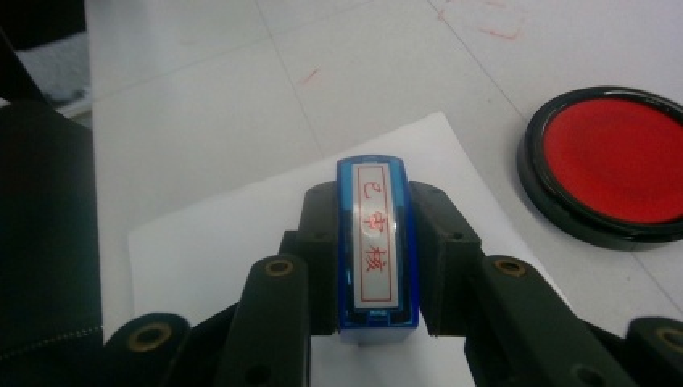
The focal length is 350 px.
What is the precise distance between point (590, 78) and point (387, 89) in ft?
0.32

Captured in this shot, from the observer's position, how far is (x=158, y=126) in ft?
0.60

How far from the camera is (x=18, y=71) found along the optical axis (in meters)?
0.29

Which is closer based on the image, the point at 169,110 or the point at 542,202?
the point at 542,202

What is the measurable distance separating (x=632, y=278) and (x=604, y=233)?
20 millimetres

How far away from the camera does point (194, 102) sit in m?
0.19

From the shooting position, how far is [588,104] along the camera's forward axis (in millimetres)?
146

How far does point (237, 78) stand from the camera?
7.49 inches

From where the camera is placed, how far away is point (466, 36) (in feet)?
0.61

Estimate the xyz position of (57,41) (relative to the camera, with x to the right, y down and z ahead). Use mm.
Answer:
(-855, -457, 1048)

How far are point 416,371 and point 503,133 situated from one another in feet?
0.35

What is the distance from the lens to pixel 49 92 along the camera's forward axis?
3.636ft

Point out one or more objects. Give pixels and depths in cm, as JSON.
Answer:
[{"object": "blue stamp", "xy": [379, 245], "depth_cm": 8.2}]

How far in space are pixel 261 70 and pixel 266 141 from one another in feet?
0.15

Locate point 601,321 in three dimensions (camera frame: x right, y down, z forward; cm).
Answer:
(9.1, 4.5, 12.1)

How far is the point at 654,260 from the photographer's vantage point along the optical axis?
0.419 feet

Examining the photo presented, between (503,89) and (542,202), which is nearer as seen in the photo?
(542,202)

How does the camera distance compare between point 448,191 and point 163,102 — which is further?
point 163,102
